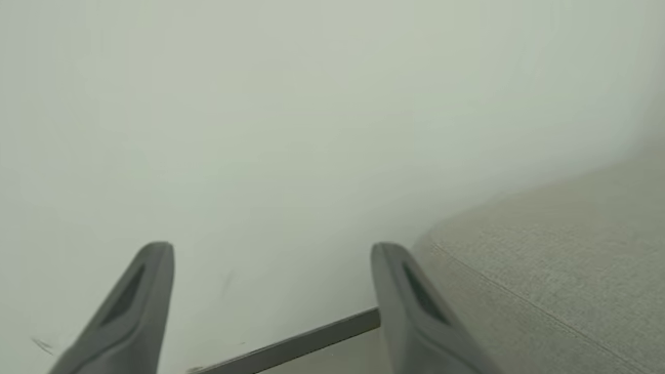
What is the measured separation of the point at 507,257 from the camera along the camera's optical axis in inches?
21.07

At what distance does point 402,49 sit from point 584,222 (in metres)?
0.376

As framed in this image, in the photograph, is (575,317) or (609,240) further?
(609,240)

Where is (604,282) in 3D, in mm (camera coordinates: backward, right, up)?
(-474, 250, -89)

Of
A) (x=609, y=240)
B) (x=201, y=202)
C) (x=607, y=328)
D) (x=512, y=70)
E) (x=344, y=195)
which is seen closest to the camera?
(x=607, y=328)

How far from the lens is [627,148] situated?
120.0cm

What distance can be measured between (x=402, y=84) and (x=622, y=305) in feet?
1.557

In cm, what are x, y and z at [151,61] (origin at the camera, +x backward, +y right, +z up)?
(-61.1, -22.6, 15.6)

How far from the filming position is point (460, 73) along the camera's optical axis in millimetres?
865

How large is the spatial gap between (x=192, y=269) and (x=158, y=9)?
0.366m

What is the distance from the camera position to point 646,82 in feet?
3.750

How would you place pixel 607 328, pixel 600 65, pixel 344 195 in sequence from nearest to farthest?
pixel 607 328 → pixel 344 195 → pixel 600 65

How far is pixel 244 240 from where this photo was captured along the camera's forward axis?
762 millimetres

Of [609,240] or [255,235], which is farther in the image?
[255,235]

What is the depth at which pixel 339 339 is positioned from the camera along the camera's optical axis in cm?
93.7

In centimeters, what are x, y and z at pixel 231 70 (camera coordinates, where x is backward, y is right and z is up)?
(-66.7, -13.6, 15.6)

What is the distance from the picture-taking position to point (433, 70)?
0.832m

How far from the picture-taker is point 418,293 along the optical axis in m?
0.088

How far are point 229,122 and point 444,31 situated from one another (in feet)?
1.231

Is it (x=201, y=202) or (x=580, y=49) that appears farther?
(x=580, y=49)

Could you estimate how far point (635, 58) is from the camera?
1091 mm

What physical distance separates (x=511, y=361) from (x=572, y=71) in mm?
708

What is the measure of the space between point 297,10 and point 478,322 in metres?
0.457
